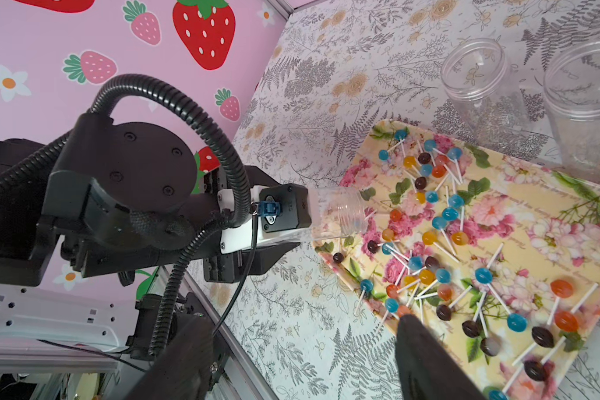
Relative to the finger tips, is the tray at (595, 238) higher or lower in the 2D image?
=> The tray at (595, 238) is higher in the 2D image.
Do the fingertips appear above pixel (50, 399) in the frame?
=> Yes.
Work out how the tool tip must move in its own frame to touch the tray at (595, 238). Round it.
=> Go 25 cm right, 7 cm down and 14 cm forward.
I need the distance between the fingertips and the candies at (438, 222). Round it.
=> About 28 cm.
